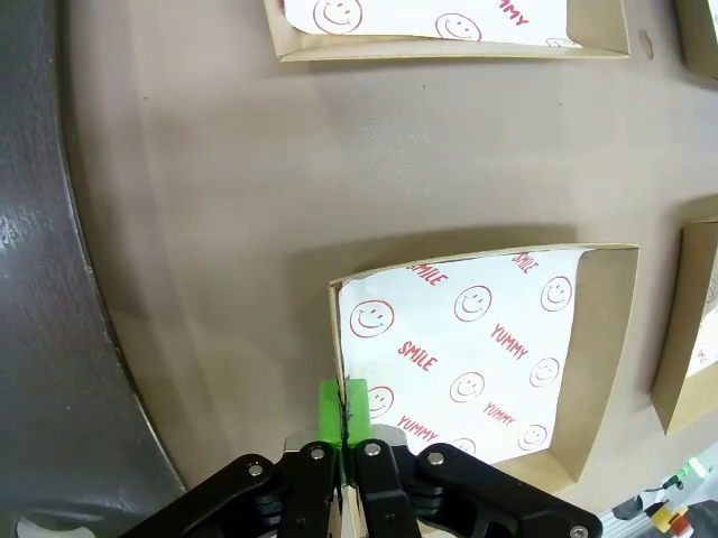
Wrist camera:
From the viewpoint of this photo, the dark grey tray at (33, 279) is 138 mm away.
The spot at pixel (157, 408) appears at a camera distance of 170 mm.
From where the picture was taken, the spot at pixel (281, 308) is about 163 mm away.
